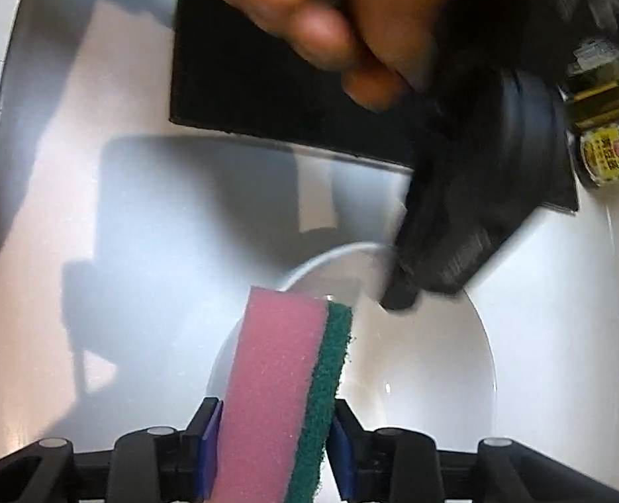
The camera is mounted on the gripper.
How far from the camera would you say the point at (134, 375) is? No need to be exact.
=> It's roughly 22 cm from the lens.
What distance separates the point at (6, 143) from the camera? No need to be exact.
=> About 20 cm from the camera.
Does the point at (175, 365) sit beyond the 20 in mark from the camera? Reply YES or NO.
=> NO
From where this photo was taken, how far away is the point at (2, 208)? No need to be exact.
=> About 20 cm.
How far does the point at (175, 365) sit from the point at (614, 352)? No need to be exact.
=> About 50 cm apart.
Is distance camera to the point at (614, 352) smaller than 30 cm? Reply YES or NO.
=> NO
